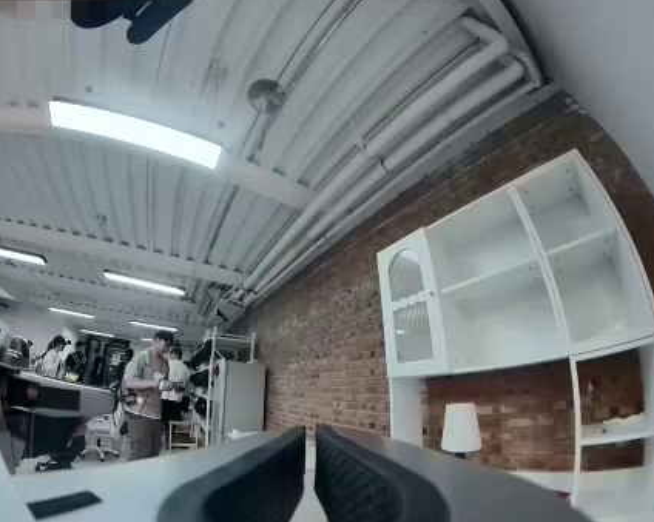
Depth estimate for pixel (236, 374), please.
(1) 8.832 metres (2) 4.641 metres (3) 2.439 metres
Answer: 3
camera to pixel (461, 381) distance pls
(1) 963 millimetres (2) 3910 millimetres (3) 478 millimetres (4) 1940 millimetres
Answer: 1
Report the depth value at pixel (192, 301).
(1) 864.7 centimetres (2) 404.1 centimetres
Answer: 2
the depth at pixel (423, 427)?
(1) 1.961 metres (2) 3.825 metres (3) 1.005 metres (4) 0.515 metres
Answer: 3
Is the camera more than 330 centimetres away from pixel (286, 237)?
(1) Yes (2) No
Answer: 2
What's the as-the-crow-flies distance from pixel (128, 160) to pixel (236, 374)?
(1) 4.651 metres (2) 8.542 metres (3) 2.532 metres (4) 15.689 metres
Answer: 3
